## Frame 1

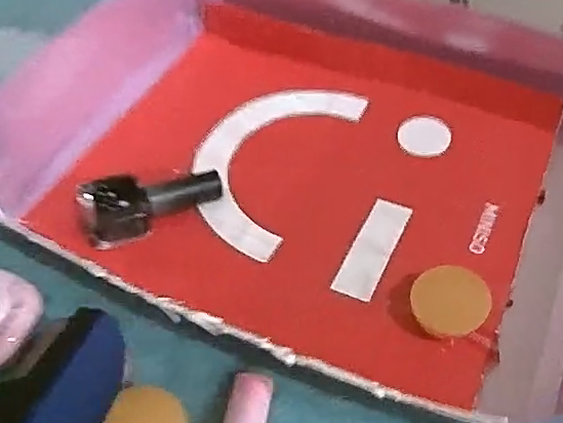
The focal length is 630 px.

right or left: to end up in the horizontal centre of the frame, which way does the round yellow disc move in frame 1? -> Left
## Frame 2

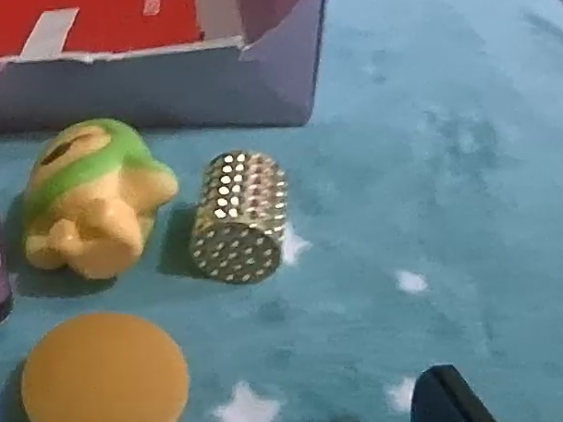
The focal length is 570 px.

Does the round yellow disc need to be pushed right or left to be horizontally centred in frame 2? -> Right
